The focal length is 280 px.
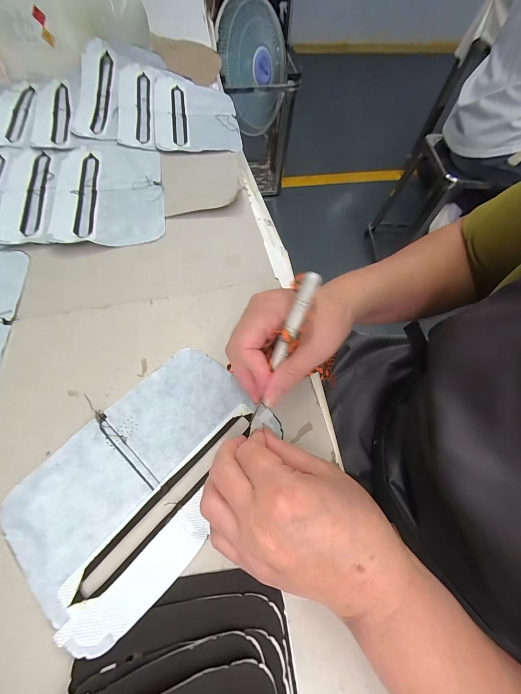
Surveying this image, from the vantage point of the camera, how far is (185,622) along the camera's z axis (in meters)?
0.179

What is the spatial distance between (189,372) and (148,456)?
78 millimetres

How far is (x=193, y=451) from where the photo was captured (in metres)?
0.226

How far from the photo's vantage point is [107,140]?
1.357ft

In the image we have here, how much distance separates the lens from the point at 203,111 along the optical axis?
1.517 ft

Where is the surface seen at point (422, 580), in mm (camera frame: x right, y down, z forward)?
(88, 127, 151)

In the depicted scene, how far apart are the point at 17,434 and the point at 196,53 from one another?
2.636 ft

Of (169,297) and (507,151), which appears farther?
(507,151)

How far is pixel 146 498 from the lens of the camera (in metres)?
0.210

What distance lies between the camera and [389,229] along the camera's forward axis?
1431 mm

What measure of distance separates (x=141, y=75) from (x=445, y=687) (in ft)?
2.526

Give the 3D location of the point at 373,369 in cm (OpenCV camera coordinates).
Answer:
(17.8, 3.5, 43.7)

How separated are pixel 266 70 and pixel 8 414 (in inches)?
63.35

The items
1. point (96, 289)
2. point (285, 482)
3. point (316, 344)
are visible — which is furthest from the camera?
point (96, 289)

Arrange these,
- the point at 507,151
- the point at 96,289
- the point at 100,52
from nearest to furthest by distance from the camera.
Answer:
the point at 96,289 → the point at 100,52 → the point at 507,151

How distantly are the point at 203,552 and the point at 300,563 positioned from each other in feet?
0.270

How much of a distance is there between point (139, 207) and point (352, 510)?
392 mm

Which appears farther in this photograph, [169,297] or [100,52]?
[100,52]

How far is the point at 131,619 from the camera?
17.8 cm

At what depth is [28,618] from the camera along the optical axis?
7.26 inches

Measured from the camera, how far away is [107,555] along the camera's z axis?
0.639 feet

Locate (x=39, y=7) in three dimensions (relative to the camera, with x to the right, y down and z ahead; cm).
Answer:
(-34.3, -52.6, 42.9)

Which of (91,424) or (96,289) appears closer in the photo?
(91,424)
